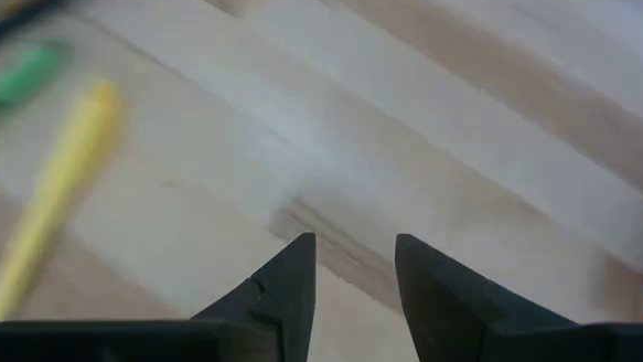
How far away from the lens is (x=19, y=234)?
0.163m

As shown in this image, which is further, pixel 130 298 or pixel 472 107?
pixel 472 107

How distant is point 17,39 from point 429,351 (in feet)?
0.782

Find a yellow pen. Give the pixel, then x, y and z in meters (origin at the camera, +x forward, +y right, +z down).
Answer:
(45, 205), at (0.161, -0.125, 0.011)

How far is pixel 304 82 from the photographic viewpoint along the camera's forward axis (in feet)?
0.644

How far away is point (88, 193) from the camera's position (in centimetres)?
17.1

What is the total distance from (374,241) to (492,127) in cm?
9.5

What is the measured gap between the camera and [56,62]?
0.182 meters

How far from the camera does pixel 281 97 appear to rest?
0.632 feet

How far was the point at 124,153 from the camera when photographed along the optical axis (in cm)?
17.7

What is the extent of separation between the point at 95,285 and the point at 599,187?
26.6cm

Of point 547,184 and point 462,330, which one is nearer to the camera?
point 462,330

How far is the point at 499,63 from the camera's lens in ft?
0.696

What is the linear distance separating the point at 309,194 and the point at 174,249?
7.0 centimetres

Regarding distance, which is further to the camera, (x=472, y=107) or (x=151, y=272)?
(x=472, y=107)

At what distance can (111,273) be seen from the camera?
163 millimetres

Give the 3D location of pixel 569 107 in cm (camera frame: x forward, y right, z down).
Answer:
(21.0, 14.7, -4.3)

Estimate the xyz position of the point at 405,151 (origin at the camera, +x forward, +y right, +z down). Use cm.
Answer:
(19.2, 4.5, -1.6)
